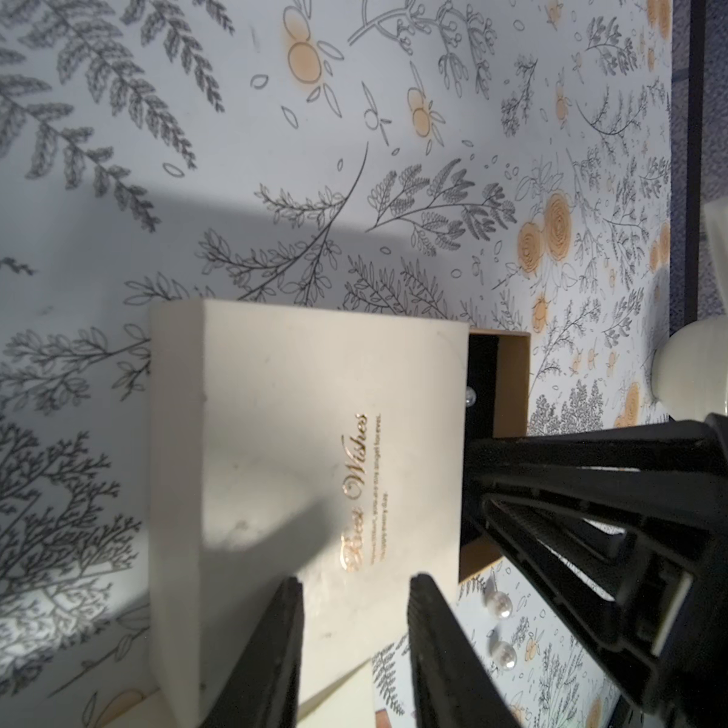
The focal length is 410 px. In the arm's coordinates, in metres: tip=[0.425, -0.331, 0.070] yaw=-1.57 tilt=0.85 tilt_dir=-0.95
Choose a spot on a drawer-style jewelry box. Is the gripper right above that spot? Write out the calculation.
Drawer-style jewelry box: pixel (305, 471)
Where the gripper would land: (324, 577)
Error right in the picture ~ -0.007 m
Error up in the picture ~ 0.027 m
Picture right, in the arm's axes = (cos(yaw), sin(yaw)) = (cos(-1.57), sin(-1.57)) = (0.001, -1.000)
Picture up, in the arm's axes = (-sin(yaw), cos(yaw)) = (1.000, 0.001)
Move = error right * picture right + error up * picture up = -0.007 * (0.001, -1.000) + 0.027 * (1.000, 0.001) = (0.027, 0.007) m
New position = tip + move = (0.425, -0.331) + (0.027, 0.007) = (0.452, -0.324) m
Distance to move = sqrt(0.027**2 + 0.007**2) = 0.028 m
Lined up (within 0.02 m)? 0.028 >= 0.02, so no
